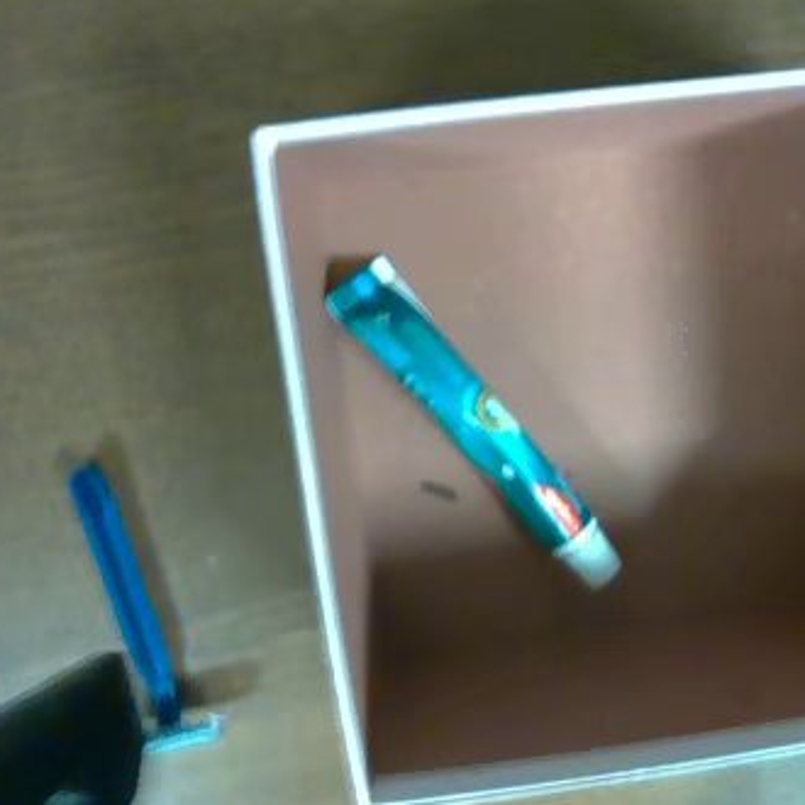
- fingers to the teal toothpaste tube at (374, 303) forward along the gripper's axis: 20.2 centimetres
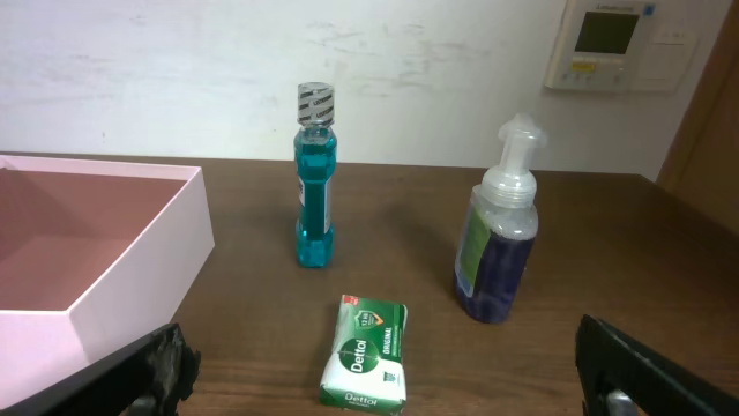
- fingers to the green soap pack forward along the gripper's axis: 10.1 centimetres
